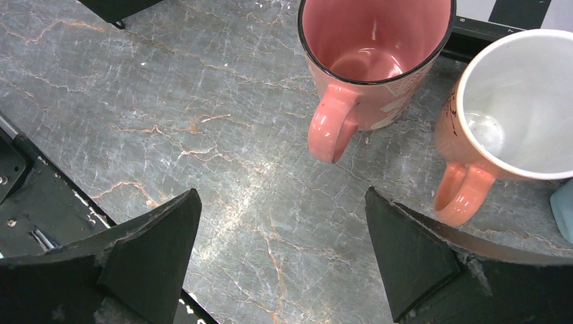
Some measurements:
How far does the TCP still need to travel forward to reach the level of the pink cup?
16.5 centimeters

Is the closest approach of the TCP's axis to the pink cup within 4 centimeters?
no

